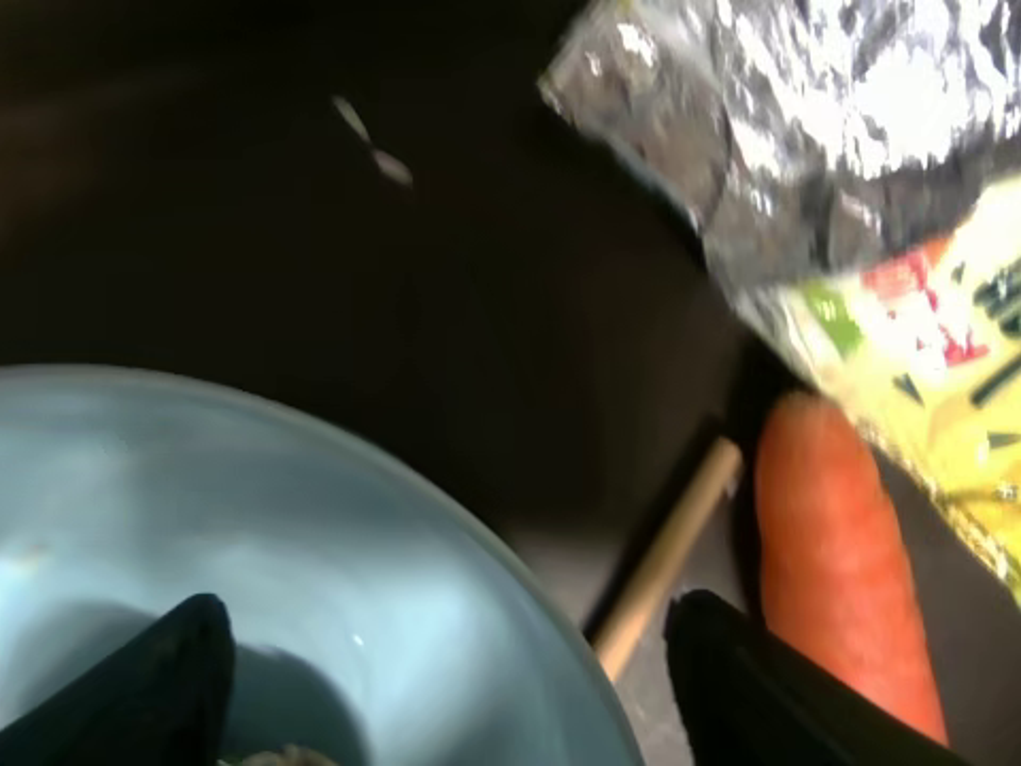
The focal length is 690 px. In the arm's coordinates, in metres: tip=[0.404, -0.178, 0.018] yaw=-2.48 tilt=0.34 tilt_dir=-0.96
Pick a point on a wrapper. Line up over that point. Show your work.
Wrapper: pixel (945, 235)
Going straight down, the gripper lands at: (444, 588)
Offset right in the image: about 0.067 m
Offset up in the image: about 0.055 m
Image right, in the arm's axes = (cos(yaw), sin(yaw)) = (cos(-2.48), sin(-2.48)) = (-0.789, -0.614)
Image up, in the arm's axes = (-sin(yaw), cos(yaw)) = (0.614, -0.789)
Move = offset right * image right + offset up * image up = 0.067 * (-0.789, -0.614) + 0.055 * (0.614, -0.789) = (-0.019, -0.085) m
New position = tip + move = (0.404, -0.178) + (-0.019, -0.085) = (0.385, -0.263) m
Distance to move = sqrt((-0.019)^2 + (-0.085)^2) = 0.087 m
Lined up before moving (within 0.02 m)? 0.087 >= 0.02, so no
